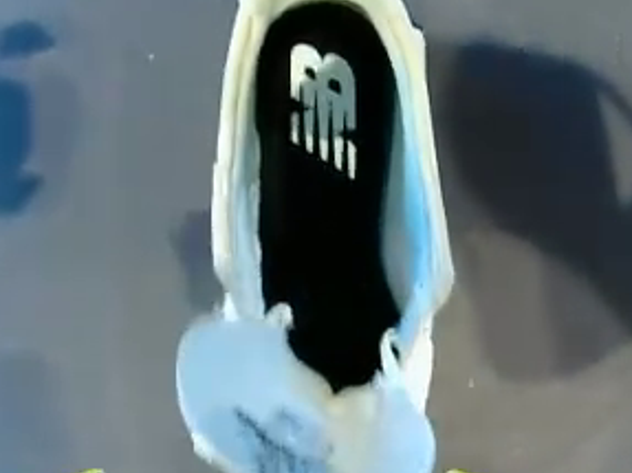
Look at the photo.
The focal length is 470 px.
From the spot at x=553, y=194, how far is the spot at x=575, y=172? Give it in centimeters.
2.0 cm.
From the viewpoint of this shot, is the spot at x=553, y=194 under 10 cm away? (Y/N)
N.
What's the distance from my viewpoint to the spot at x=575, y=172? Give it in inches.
9.3 in.
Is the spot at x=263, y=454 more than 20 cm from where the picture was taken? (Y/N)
N.
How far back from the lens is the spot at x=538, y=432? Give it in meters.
0.261 m.
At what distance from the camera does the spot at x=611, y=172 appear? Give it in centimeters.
23.3 cm.
